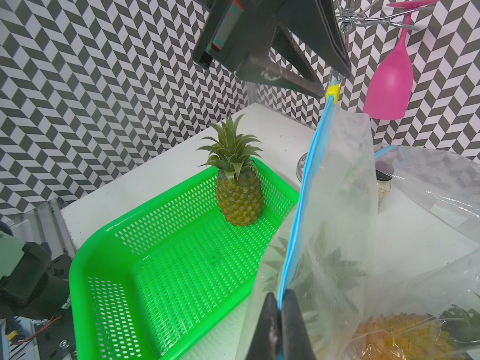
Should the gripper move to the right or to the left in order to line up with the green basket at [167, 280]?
Left

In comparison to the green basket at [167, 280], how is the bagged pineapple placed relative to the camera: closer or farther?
Closer

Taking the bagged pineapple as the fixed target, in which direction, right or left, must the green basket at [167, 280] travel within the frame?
Right

